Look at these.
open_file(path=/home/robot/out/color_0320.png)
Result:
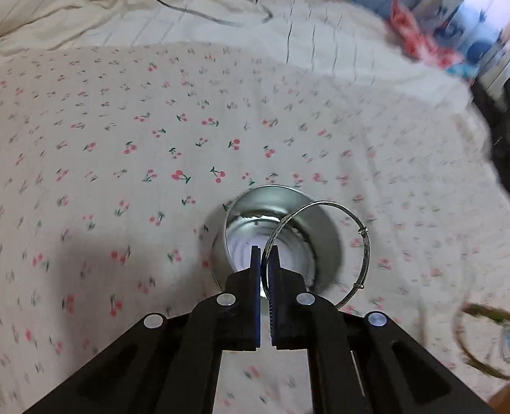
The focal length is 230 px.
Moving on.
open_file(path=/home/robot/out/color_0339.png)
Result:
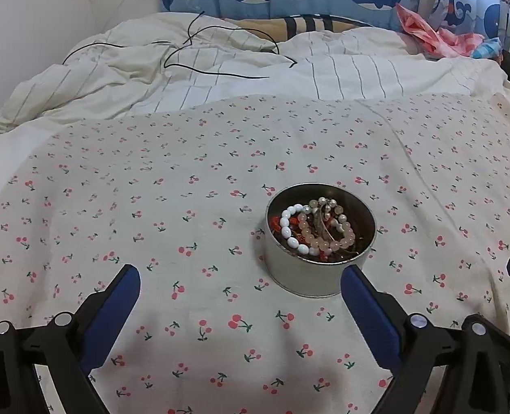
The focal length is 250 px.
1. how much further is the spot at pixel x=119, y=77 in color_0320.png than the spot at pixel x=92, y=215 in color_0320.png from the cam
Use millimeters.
The spot at pixel x=119, y=77 in color_0320.png is farther by 87 mm.
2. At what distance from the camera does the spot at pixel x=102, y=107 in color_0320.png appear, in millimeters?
221 mm or so.
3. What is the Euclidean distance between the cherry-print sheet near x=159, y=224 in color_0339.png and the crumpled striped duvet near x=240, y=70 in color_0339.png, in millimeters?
Approximately 483 mm.
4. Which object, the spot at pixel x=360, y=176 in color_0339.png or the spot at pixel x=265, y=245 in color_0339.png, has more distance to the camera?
The spot at pixel x=360, y=176 in color_0339.png is the farther one.
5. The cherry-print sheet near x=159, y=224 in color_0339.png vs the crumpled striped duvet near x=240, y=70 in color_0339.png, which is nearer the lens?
The cherry-print sheet is the nearer one.
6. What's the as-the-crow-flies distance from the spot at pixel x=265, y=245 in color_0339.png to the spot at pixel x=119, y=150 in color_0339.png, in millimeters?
They're about 331 mm apart.
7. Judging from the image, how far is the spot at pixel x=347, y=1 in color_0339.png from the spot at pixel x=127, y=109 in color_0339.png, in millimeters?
About 889 mm apart.
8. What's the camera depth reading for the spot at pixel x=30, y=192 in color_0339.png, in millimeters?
227 mm.
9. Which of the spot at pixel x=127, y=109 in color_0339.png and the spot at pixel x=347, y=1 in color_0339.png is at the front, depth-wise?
The spot at pixel x=127, y=109 in color_0339.png is closer to the camera.
